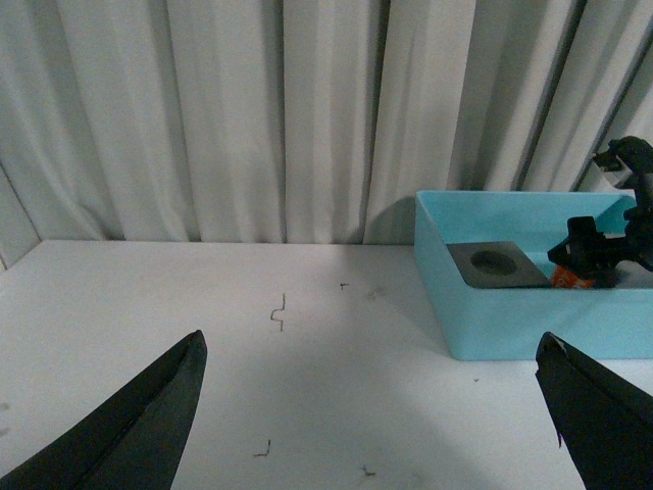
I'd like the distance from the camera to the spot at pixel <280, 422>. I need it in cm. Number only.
37.7

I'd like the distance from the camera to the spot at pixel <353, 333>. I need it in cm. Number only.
47.9

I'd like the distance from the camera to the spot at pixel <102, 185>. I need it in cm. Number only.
58.9

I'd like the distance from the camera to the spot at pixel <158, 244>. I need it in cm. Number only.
63.9

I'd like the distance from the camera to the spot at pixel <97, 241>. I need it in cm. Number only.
64.5

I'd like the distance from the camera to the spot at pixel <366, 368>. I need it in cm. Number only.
43.4

